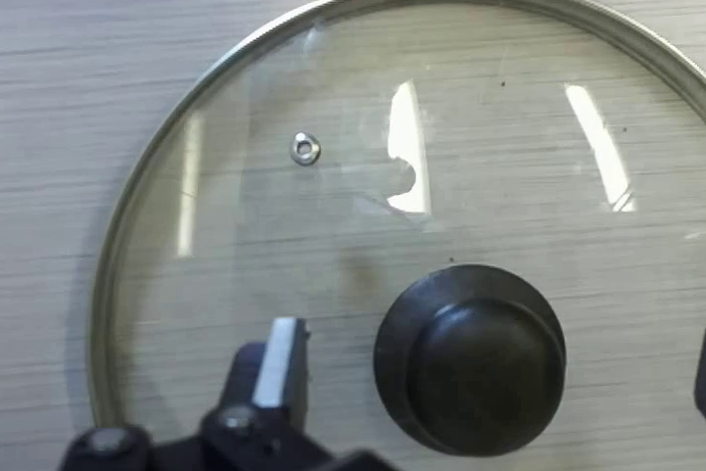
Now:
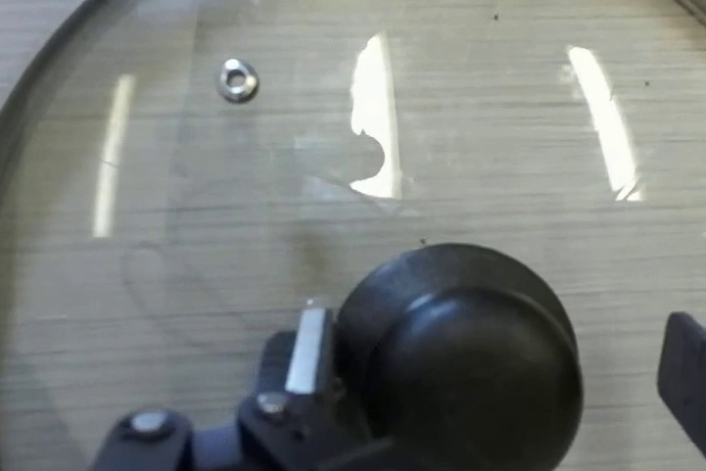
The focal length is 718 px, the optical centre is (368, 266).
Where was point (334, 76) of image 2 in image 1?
[377, 136]
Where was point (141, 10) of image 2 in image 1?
[230, 93]
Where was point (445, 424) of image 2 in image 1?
[468, 399]
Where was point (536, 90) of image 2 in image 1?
[536, 139]
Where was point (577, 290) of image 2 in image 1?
[573, 294]
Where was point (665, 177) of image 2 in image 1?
[640, 202]
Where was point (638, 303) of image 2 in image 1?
[621, 302]
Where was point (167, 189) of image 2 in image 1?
[253, 227]
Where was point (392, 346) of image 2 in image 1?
[424, 343]
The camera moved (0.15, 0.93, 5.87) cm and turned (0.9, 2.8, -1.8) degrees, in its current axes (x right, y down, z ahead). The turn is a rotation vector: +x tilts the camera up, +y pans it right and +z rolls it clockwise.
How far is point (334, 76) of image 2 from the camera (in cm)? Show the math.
In image 1: (377, 136)
Lens distortion: small
Corrected for the turn = (377, 136) rotated by (-0.9, -2.8, 1.8) degrees = (346, 147)
Parallax in y = 147 − 76 = 71 px
Pixels from centre = 147 − 266 = -119 px
Depth = (focal length × move down − pixels from centre × move ahead) ÷ parallax = (718 × 0.93 − (-119) × 5.87) ÷ 71 = (667.74 − (-698.53)) ÷ 71 = 1366.27 ÷ 71 = 19.2 cm
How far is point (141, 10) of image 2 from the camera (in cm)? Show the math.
In image 1: (230, 93)
Lens distortion: small
Corrected for the turn = (230, 93) rotated by (-0.9, -2.8, 1.8) degrees = (199, 98)
Parallax in y = 98 − 10 = 88 px
Pixels from centre = 98 − 266 = -168 px
Depth = (focal length × move down − pixels from centre × move ahead) ÷ parallax = (718 × 0.93 − (-168) × 5.87) ÷ 88 = (667.74 − (-986.16)) ÷ 88 = 1653.9 ÷ 88 = 18.8 cm
